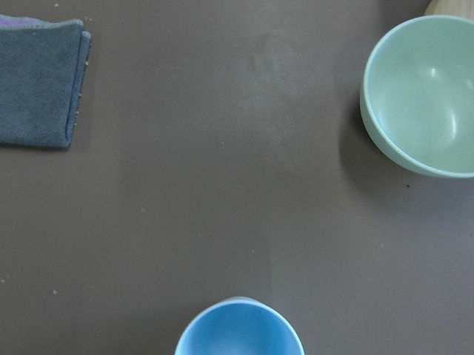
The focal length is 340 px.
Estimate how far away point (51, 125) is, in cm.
30.5
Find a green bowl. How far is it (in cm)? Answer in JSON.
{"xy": [417, 92], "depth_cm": 31.2}
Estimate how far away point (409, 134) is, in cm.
30.7
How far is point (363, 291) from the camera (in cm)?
28.6
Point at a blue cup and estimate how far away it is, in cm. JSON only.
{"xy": [239, 325], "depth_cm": 27.8}
